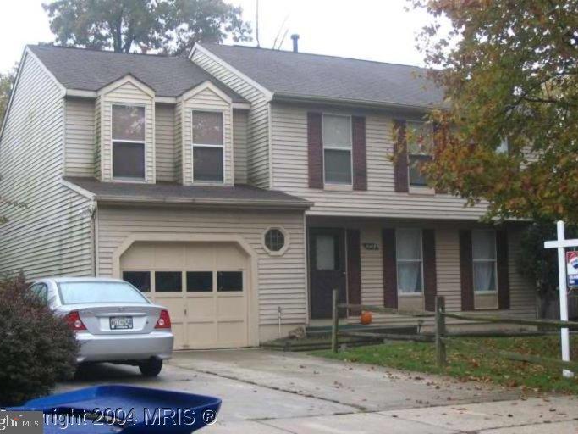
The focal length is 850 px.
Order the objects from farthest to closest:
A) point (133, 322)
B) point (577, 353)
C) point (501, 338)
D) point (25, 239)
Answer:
point (25, 239)
point (501, 338)
point (577, 353)
point (133, 322)

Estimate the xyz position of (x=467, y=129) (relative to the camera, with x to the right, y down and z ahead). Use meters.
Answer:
(2.79, -1.37, 13.23)

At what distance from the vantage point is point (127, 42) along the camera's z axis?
144 feet

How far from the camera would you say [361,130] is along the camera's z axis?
2136cm

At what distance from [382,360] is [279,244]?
511cm

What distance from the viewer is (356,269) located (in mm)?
21717

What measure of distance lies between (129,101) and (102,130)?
0.94 m

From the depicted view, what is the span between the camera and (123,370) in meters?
13.8

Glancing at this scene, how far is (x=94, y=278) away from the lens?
13.0 m

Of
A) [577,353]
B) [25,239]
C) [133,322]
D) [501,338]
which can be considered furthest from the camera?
[25,239]

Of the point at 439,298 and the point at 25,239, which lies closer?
the point at 439,298

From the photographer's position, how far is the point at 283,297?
1919 cm

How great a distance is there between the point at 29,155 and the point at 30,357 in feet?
48.4

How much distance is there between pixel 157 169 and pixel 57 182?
92.0 inches

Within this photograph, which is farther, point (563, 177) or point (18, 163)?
point (18, 163)

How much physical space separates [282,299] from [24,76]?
420 inches

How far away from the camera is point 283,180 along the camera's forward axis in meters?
20.2

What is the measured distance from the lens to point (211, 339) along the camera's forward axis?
18.5 meters

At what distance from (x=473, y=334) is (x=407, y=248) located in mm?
7984

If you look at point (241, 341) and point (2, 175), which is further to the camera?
point (2, 175)

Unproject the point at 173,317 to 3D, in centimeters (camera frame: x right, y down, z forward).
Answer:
(-247, 214, 1815)

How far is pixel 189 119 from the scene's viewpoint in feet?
65.4

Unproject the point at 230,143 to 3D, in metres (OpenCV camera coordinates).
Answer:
(-1.38, -1.73, 20.09)
